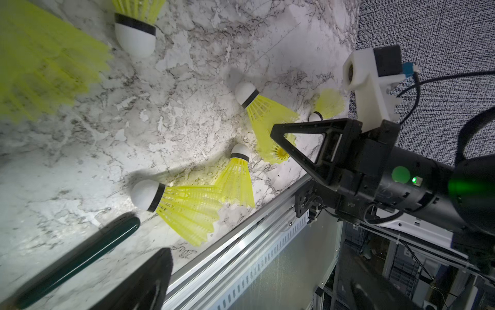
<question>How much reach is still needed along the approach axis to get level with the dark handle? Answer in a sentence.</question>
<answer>The forward distance from the fingertips along the gripper's axis to the dark handle is 51 mm.</answer>
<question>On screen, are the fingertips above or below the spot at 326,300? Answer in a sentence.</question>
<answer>In the picture, the fingertips are above the spot at 326,300.</answer>
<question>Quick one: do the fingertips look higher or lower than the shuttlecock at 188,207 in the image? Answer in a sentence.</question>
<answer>In the image, the fingertips appear lower than the shuttlecock at 188,207.</answer>
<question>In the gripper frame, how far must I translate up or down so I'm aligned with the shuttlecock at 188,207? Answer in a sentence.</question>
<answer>The up/down offset of the shuttlecock at 188,207 from the tool axis, in the tool frame, is 27 mm down.</answer>
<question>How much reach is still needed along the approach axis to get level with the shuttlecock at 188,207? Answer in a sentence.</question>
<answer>The forward distance from the fingertips along the gripper's axis to the shuttlecock at 188,207 is 67 mm.</answer>
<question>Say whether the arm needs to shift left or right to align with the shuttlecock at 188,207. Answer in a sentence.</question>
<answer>The shuttlecock at 188,207 is positioned to the gripper's left.</answer>
